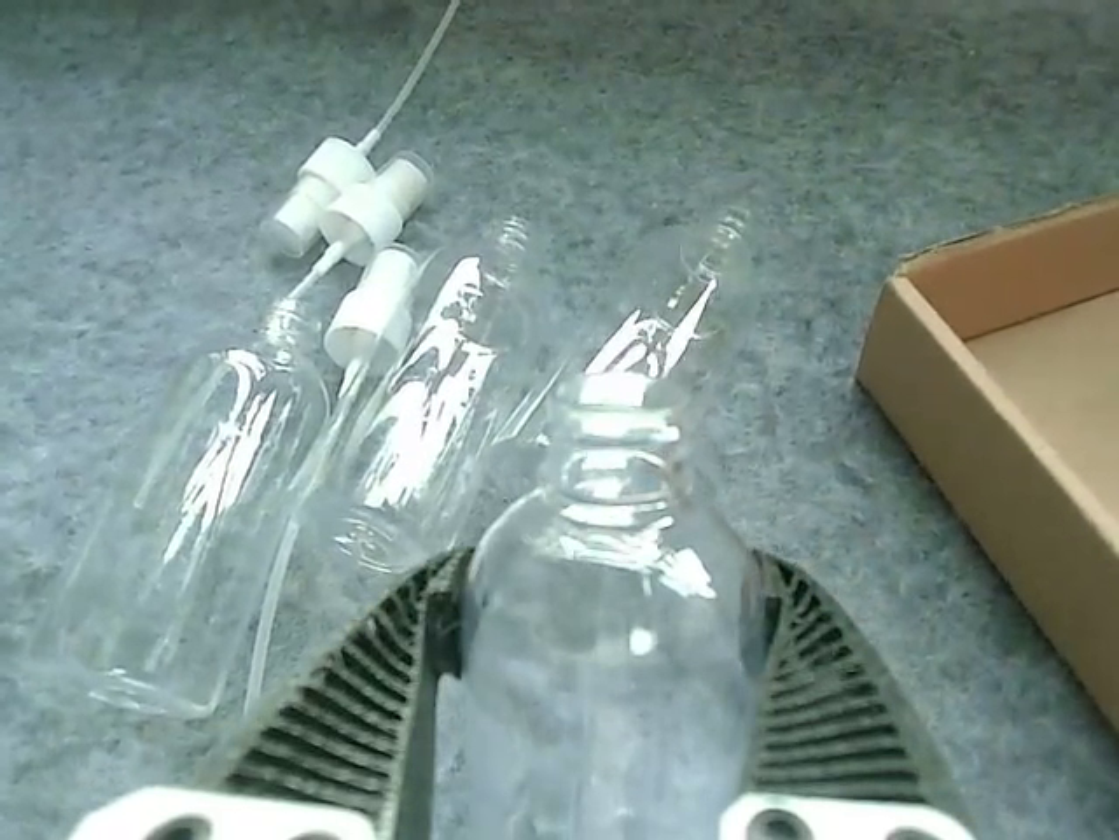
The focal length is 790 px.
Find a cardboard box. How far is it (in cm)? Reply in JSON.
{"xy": [988, 438], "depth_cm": 18.1}
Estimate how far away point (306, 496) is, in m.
0.221
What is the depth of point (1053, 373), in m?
0.230
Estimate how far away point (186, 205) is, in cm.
29.3
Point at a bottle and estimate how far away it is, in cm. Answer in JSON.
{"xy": [149, 613], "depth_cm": 20.4}
